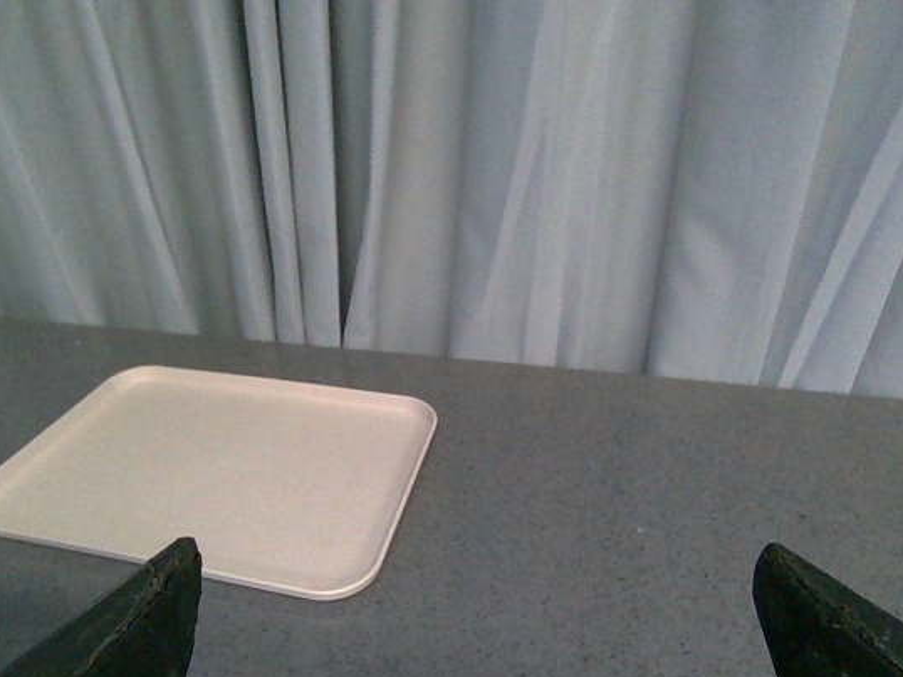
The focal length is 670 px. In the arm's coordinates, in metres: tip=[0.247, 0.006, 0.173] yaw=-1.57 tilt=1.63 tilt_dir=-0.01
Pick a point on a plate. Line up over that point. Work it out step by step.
Plate: pixel (220, 471)
Where the gripper would land: below the image
Offset right in the image ≈ -0.169 m
Offset up in the image ≈ 0.362 m
Image right, in the arm's axes = (cos(yaw), sin(yaw)) = (cos(-1.57), sin(-1.57)) = (0.001, -1.000)
Image up, in the arm's axes = (-sin(yaw), cos(yaw)) = (1.000, 0.001)
Move = offset right × image right + offset up × image up = -0.169 × (0.001, -1.000) + 0.362 × (1.000, 0.001) = (0.362, 0.169) m
Target = tip + move = (0.247, 0.006) + (0.362, 0.169) = (0.609, 0.175) m
Distance to move = √(0.362² + 0.169²) = 0.400 m
Lined up before moving (within 0.02 m)? 0.400 ≥ 0.02, so no
